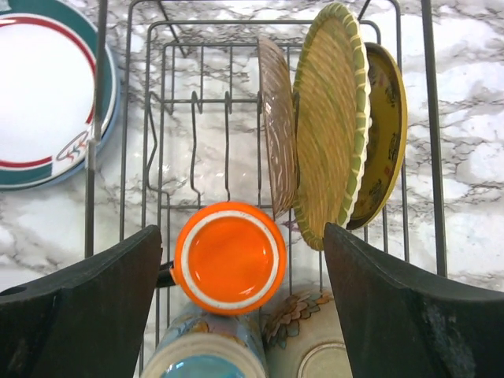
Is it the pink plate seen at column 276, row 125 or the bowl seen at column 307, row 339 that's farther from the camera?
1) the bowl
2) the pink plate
1
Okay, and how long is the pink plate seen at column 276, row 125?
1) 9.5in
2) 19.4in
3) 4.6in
3
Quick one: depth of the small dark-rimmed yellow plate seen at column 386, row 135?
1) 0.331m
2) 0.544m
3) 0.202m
3
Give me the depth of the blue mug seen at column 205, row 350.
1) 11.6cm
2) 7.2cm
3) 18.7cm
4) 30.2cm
3
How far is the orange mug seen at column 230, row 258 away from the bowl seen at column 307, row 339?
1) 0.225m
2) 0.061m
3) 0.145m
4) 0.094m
4
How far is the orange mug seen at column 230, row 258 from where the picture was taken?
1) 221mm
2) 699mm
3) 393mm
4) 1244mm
1
